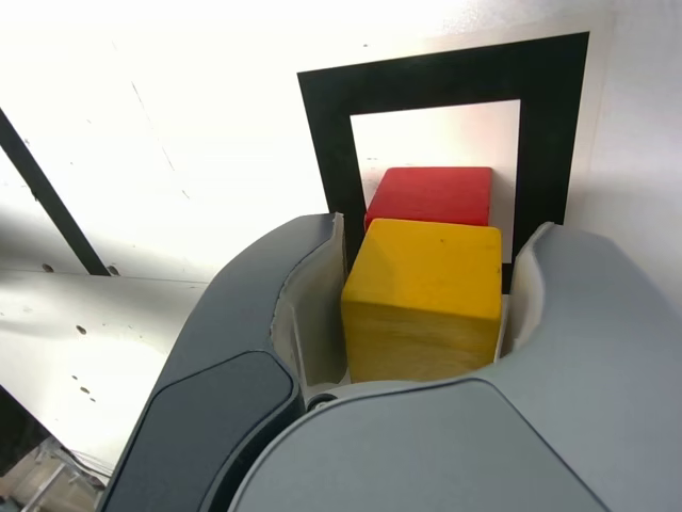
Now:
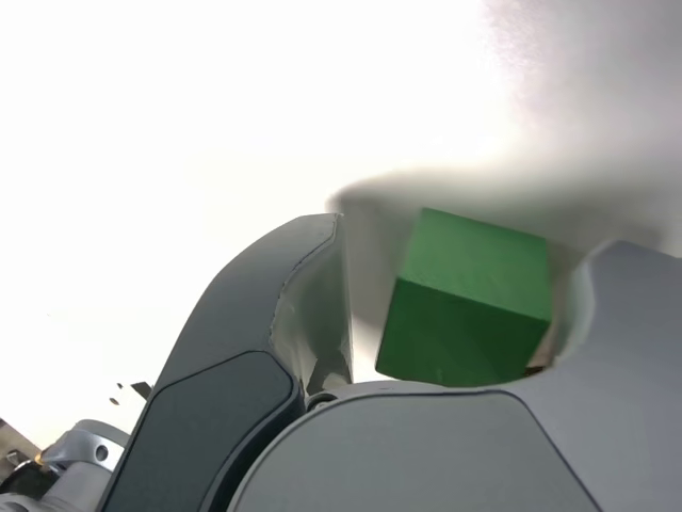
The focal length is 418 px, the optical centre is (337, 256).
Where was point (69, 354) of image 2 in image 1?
out of view
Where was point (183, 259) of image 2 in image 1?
out of view
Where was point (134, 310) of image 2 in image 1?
out of view
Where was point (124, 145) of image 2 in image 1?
out of view
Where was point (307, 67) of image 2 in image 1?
out of view
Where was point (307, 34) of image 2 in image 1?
out of view
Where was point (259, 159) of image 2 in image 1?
out of view
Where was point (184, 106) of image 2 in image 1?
out of view
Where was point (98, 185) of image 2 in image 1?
out of view
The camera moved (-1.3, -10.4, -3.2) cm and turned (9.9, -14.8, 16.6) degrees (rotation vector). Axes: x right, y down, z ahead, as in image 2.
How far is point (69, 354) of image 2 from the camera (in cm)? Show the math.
Same point in image 1: out of view, so can't triangulate
Depth ≈ 29.7 cm
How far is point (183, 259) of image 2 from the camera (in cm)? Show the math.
Same point in image 1: out of view, so can't triangulate
Depth ≈ 19.6 cm
